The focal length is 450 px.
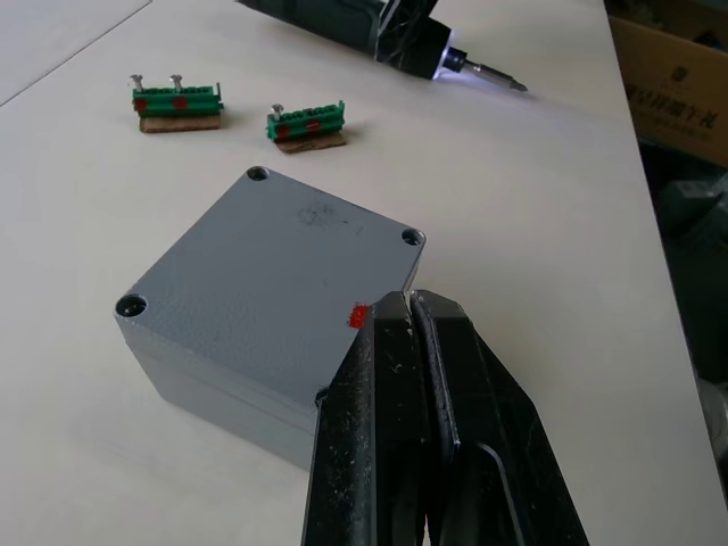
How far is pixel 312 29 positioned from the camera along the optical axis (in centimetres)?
30.5

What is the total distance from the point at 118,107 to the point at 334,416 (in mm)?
269

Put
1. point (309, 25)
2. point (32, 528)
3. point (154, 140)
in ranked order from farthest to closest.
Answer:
1. point (309, 25)
2. point (154, 140)
3. point (32, 528)

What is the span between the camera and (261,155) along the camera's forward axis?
25.1 centimetres

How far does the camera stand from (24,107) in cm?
24.8

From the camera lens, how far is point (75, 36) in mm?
299

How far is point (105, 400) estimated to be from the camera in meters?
0.161

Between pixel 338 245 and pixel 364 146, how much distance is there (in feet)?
0.448

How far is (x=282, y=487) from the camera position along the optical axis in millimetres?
149

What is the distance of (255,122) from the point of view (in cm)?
26.9

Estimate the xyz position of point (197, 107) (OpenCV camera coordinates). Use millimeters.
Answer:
(-96, -93, 255)

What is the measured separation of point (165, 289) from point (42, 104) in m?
0.204

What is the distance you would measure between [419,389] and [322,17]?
0.297m

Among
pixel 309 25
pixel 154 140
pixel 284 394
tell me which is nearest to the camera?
pixel 284 394

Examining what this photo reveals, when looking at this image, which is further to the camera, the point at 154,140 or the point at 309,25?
the point at 309,25

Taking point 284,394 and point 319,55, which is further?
point 319,55

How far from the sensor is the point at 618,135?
31.3cm

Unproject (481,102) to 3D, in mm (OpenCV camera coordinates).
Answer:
(82, -116, 309)

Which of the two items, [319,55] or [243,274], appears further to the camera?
[319,55]

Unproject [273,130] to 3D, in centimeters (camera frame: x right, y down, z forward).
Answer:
(-5.0, -7.8, 24.9)

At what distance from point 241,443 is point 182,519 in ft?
0.094

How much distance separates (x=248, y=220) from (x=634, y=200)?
238 millimetres

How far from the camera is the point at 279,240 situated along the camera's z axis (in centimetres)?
14.4
